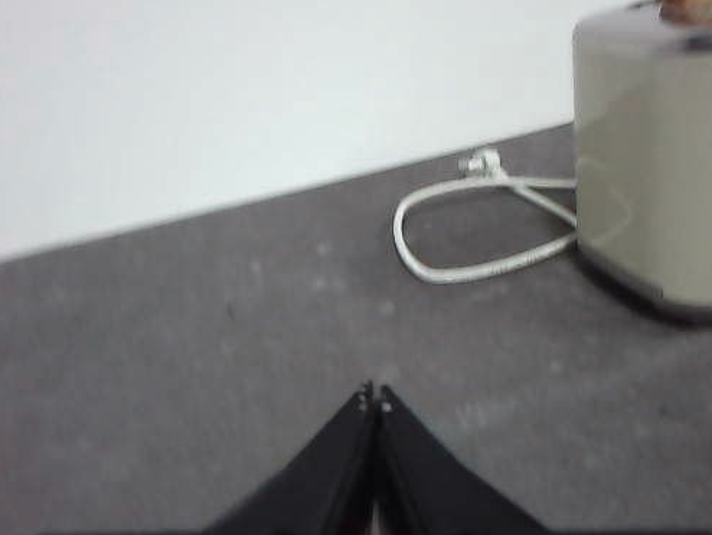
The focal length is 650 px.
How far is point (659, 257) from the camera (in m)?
0.40
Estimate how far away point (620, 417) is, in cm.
35.1
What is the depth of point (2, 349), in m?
0.54
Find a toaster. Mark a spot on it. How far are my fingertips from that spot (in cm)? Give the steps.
Where the fingertips would meet: pixel (373, 407), depth ≈ 13.3 cm
Toaster: pixel (702, 160), depth ≈ 35.2 cm
Forward = object depth - fingertip depth = 35.2 - 13.3 = 21.9 cm
Right of the fingertips ≈ 17.6 cm
Down from the fingertips ≈ -8.8 cm
Distance = √(forward² + right² + down²) = √(21.9² + 17.6² + (-8.8)²) = 29.4 cm
